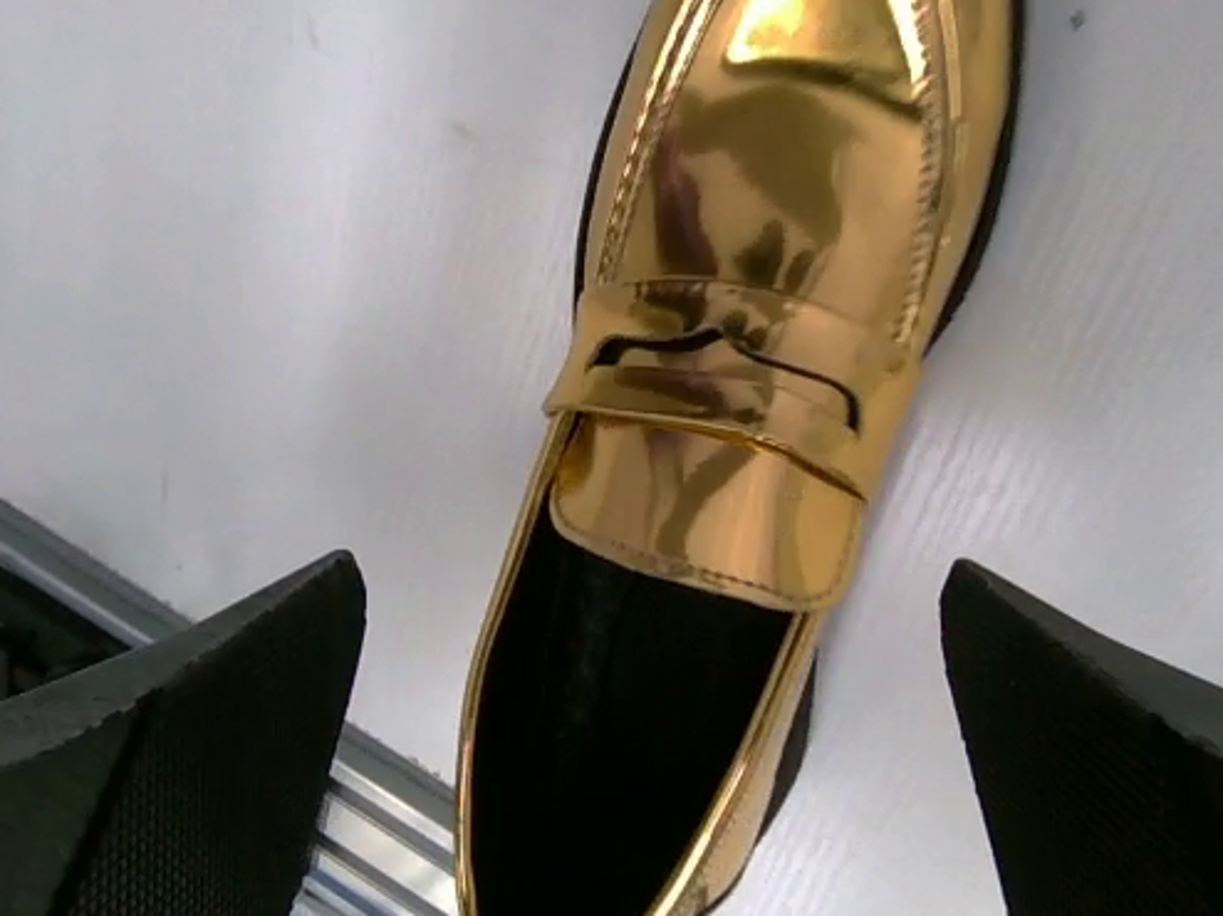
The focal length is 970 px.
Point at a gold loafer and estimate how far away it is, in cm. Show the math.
Position in the image: (803, 139)
Opposite edges: (553, 390), (882, 471)
Size in pixels = √((882 − 553)² + (471 − 390)²) = 339 px
Real size ≈ 7.0 cm
Distance from the camera = focal length × real size / size in pixels = 970 × 7.0 / 339 = 20.0 cm
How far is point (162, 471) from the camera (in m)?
0.360
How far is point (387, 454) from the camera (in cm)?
31.4
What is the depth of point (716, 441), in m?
0.184
